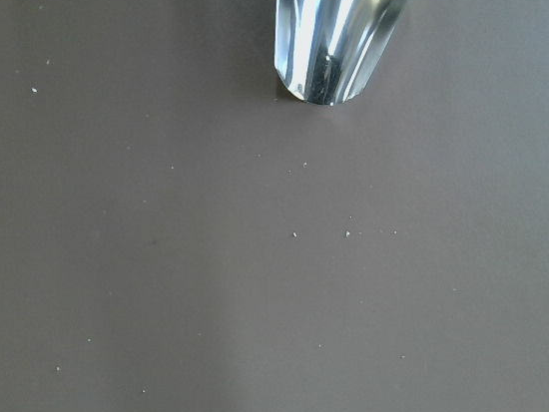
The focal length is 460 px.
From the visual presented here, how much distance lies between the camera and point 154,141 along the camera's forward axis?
0.356 m

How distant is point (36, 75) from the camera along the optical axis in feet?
1.169

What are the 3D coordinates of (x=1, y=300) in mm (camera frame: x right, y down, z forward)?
(-207, 72, 354)

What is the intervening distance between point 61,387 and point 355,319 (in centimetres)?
23.1

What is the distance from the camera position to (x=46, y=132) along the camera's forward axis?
1.166ft

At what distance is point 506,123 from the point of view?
35.6cm

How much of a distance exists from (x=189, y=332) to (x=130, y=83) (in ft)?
0.642

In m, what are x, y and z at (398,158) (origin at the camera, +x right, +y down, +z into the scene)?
(0.096, -0.037, 0.355)

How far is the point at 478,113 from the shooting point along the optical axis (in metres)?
0.356

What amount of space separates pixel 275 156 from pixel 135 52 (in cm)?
13.3

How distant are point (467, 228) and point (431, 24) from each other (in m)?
0.161

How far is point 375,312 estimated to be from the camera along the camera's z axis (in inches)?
13.92

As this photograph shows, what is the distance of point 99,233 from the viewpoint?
354mm

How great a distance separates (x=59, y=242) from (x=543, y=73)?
1.298 feet

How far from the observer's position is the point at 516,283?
0.354 metres

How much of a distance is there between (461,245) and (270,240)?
14.9cm

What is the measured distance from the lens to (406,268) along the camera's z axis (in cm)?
35.4

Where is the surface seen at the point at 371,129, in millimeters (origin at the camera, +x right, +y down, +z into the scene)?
(75, -59, 356)
